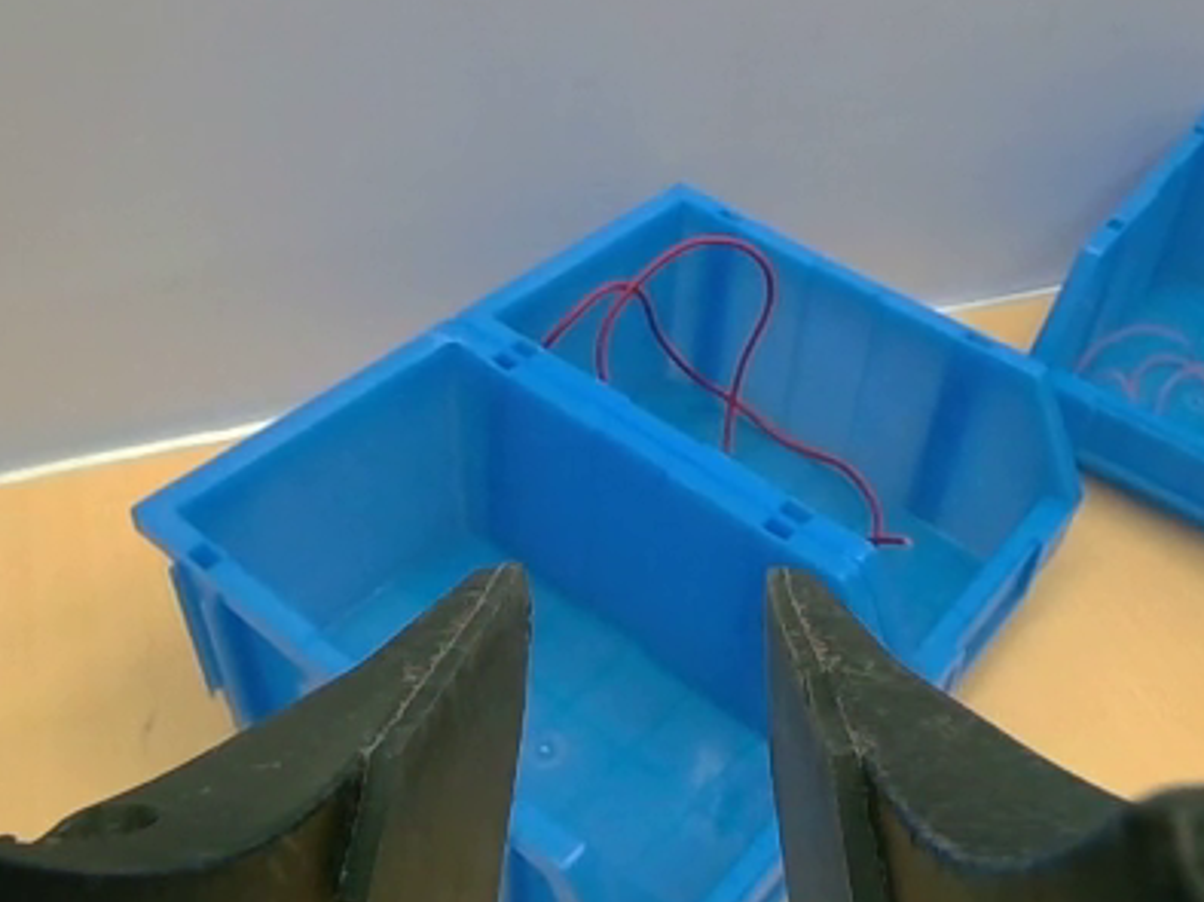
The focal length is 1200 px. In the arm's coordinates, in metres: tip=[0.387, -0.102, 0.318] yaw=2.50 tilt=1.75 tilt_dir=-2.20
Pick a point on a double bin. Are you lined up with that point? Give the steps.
Double bin: pixel (472, 362)
Going straight down, the gripper lands: below the image
Offset right in the image ~ -0.070 m
Offset up in the image ~ 0.293 m
Image right, in the arm's axes = (cos(yaw), sin(yaw)) = (cos(2.50), sin(2.50)) = (-0.801, 0.598)
Image up, in the arm's axes = (-sin(yaw), cos(yaw)) = (-0.598, -0.801)
Move = offset right * image right + offset up * image up = -0.070 * (-0.801, 0.598) + 0.293 * (-0.598, -0.801) = (-0.119, -0.277) m
New position = tip + move = (0.387, -0.102) + (-0.119, -0.277) = (0.268, -0.379) m
Length of the move = sqrt((-0.119)**2 + (-0.277)**2) = 0.301 m
Lined up (within 0.02 m)? 0.301 >= 0.02, so no
